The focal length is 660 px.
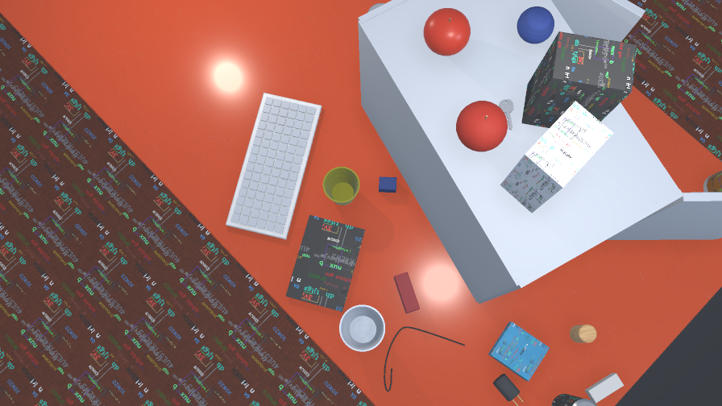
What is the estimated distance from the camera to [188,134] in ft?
4.679

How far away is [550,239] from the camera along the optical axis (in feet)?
3.225

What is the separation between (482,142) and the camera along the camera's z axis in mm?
958

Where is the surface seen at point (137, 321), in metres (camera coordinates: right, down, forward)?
(-0.727, 0.386, 2.136)

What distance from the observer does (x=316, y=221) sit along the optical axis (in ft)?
4.495

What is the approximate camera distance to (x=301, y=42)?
4.817 feet

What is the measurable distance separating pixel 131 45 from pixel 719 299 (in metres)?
1.534

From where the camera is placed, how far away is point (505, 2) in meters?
1.066

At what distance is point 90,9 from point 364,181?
0.743 metres

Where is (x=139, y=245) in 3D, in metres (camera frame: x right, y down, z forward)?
(-0.737, 0.141, 2.189)

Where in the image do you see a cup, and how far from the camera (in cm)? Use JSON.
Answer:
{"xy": [341, 185], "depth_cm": 139.3}

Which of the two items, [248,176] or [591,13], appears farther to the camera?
[248,176]

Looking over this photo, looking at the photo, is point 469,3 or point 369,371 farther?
point 369,371

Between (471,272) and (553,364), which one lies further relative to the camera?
(553,364)

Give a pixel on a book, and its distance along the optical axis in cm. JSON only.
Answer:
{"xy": [325, 263], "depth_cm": 135.1}

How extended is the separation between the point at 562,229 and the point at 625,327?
18.21 inches

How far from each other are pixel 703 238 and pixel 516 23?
64.0 centimetres

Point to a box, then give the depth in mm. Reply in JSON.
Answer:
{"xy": [579, 78], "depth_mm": 846}

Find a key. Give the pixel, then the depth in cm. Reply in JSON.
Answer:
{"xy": [507, 109], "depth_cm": 102.3}

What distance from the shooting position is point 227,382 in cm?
209.1

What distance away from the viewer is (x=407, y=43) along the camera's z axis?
3.455ft
